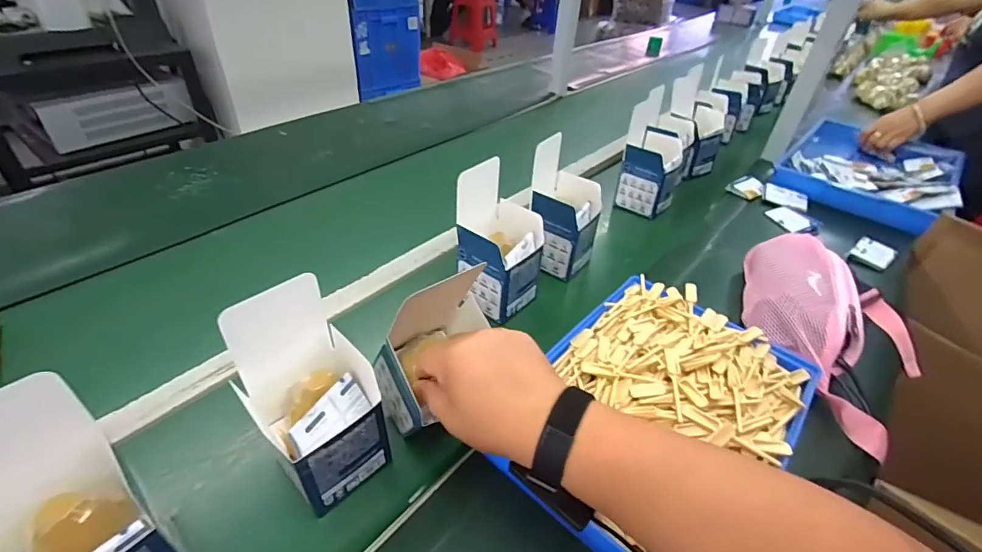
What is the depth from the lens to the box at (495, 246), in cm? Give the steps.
Edges: (497, 156), (497, 323)
Actual span across the line of sight: about 21.2 cm
Span in the image = 323 - 156 = 167 px
Focal length: about 460 px
Depth = focal length * actual span / span in the image = 460 * 21.2 / 167 = 58.4 cm
